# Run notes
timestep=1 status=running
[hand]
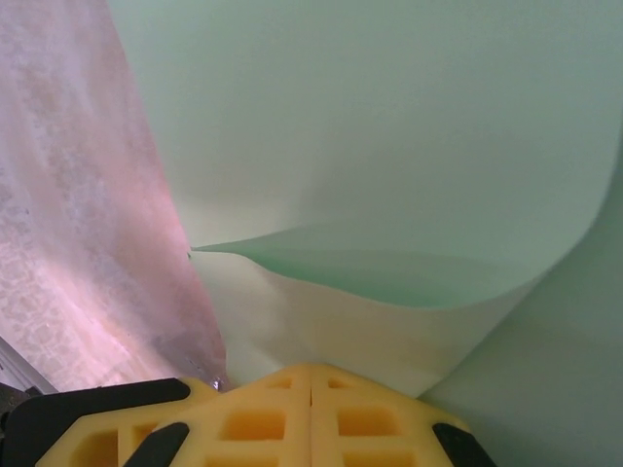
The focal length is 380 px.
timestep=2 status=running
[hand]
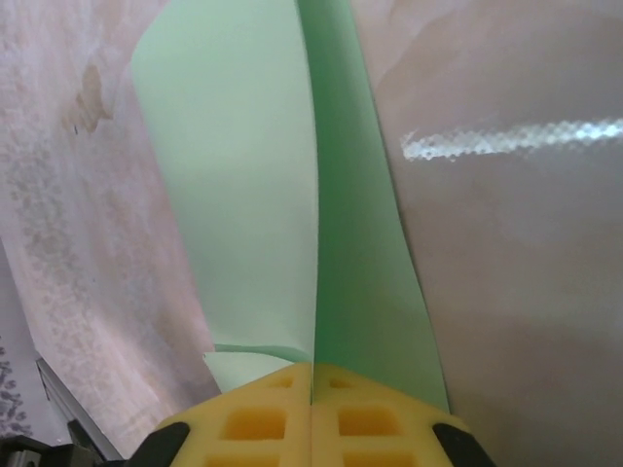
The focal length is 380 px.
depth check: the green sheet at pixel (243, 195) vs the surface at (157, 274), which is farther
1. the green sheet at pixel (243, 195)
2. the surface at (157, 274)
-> 2
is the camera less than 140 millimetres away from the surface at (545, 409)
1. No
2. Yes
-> 2
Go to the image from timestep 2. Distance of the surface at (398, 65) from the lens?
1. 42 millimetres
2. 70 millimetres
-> 2
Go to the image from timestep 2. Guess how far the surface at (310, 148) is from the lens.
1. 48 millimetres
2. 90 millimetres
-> 2
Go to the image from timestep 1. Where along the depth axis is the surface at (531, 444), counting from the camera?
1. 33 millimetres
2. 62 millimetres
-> 2
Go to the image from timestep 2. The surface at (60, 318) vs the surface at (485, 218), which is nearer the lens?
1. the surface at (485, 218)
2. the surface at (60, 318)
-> 1
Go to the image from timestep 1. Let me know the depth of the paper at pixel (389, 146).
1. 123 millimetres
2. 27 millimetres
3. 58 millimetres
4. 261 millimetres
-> 3
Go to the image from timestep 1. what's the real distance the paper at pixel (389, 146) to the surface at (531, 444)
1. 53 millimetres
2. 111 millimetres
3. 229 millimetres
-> 1
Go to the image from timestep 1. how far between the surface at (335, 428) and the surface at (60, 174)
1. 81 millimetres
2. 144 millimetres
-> 2
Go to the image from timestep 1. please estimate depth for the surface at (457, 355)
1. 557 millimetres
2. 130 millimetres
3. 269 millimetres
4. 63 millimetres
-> 4
